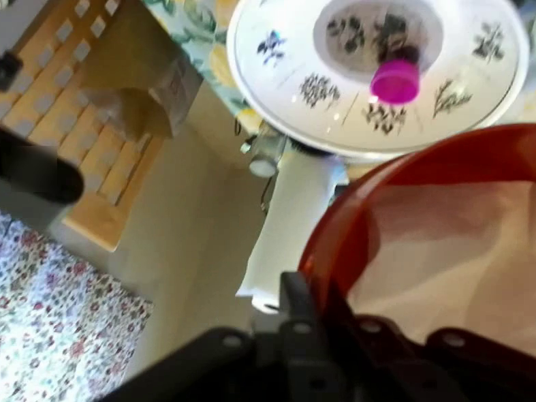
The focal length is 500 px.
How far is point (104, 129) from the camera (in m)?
1.11
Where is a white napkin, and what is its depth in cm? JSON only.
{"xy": [505, 273], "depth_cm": 19.0}
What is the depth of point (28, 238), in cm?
171.9
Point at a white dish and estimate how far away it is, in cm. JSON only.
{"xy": [259, 88], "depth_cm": 68.9}
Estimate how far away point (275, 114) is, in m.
0.72
